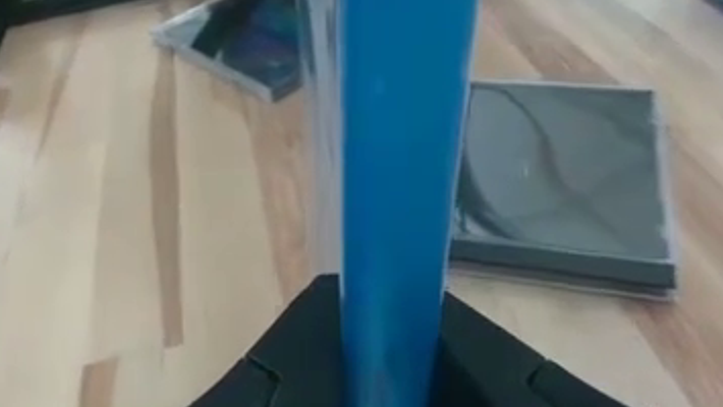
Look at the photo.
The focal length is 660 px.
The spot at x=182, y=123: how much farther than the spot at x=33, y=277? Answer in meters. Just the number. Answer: 0.087
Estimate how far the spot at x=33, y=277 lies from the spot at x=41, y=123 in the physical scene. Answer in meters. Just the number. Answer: 0.146
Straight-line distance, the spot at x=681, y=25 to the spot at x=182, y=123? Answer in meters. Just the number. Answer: 0.318
